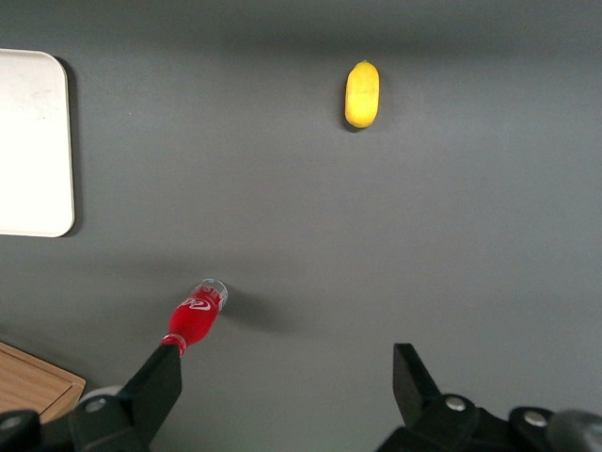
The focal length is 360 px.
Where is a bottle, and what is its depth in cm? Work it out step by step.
Position in the image: (194, 316)
Edge pixels: (178, 306), (212, 324)
Size in pixels = sqrt((212 - 178)**2 + (324 - 306)**2) = 38 px
True size ~ 5.1 cm
Depth = focal length * true size / size in pixels = 360 * 5.1 / 38 = 48.3 cm
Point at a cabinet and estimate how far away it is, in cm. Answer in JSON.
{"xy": [33, 384], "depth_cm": 55.8}
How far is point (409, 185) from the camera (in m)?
0.56
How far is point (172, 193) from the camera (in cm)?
55.9
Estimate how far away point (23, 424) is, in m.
0.09
